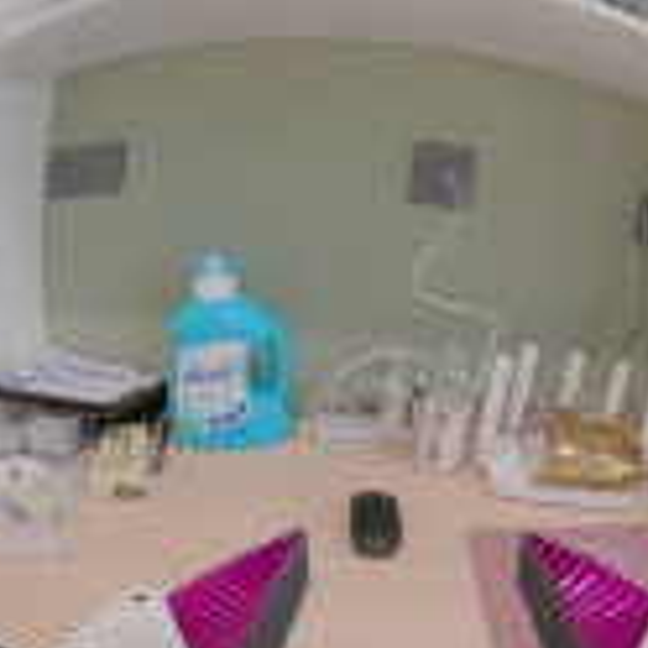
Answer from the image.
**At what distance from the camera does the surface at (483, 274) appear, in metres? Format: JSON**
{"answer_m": 0.666}

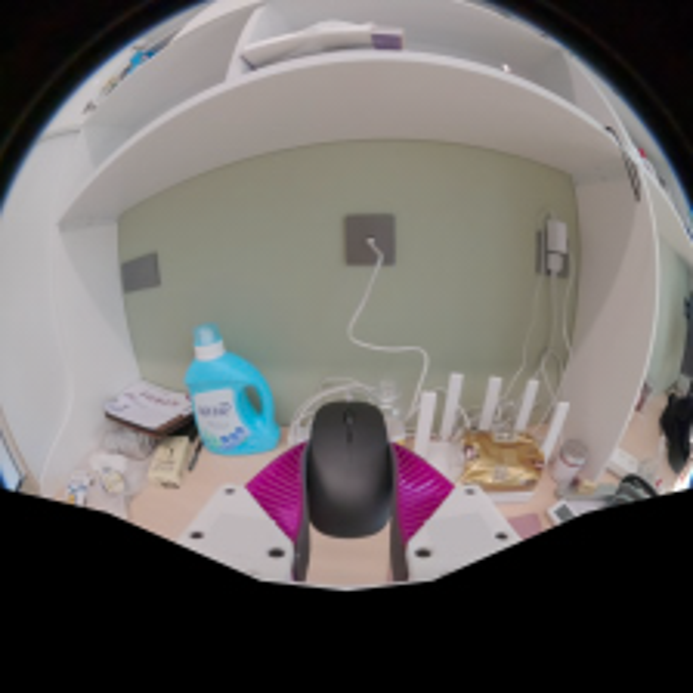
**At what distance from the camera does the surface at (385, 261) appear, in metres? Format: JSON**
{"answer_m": 0.463}

